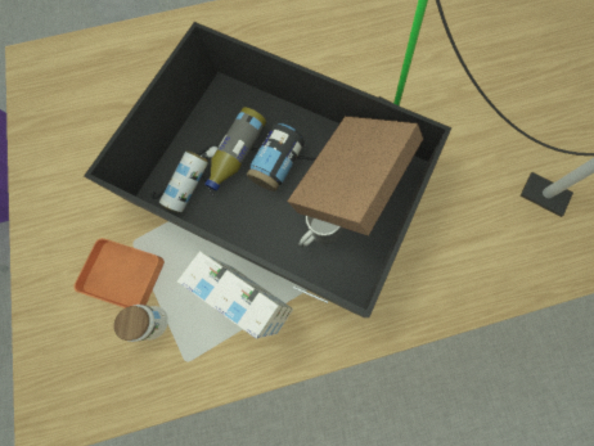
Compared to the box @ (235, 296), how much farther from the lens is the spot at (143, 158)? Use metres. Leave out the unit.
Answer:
0.256
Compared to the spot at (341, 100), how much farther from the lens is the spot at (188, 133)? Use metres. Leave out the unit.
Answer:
0.144
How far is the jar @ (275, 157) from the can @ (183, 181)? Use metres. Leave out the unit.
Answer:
0.209
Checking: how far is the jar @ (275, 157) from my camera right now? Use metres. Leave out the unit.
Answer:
0.860
